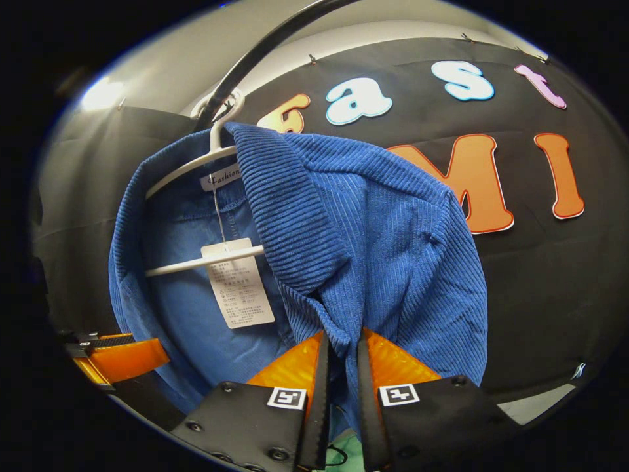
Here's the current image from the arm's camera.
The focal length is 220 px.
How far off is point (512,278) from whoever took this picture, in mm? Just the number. 385
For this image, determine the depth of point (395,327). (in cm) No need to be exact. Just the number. 17
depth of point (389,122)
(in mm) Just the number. 532
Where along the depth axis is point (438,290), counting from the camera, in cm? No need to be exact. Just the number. 16
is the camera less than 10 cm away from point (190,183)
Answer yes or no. no
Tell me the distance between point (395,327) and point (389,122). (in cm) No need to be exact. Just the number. 63
